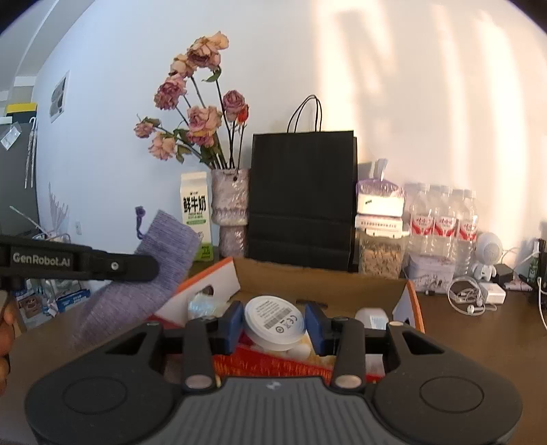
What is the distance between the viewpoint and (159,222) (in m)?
0.19

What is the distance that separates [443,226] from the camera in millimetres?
506

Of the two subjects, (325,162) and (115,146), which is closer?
(325,162)

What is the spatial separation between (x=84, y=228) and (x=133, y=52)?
105.6 cm

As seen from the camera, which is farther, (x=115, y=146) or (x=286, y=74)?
(x=115, y=146)

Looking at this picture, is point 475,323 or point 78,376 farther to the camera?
point 475,323

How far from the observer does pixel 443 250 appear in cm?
52.1

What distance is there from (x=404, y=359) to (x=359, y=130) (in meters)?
0.64

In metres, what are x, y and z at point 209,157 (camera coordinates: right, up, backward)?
(-0.172, 0.235, -0.631)

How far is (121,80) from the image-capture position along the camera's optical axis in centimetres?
85.7

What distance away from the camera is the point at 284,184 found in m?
0.58

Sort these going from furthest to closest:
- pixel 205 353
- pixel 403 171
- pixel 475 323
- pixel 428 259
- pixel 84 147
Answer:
pixel 84 147, pixel 403 171, pixel 428 259, pixel 475 323, pixel 205 353

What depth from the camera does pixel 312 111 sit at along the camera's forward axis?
60.5 centimetres

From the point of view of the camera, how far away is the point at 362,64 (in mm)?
515

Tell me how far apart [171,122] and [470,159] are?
3.147 ft

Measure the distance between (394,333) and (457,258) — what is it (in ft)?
1.96

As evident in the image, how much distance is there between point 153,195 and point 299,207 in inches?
25.62

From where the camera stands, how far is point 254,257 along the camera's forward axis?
0.66 m

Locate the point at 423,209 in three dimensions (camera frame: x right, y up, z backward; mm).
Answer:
(362, 91, -540)

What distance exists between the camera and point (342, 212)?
0.53 metres

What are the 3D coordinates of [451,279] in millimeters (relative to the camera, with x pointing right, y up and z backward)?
(387, -72, -456)

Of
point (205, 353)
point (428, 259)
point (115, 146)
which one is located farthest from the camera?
point (115, 146)

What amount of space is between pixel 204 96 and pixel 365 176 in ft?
1.88
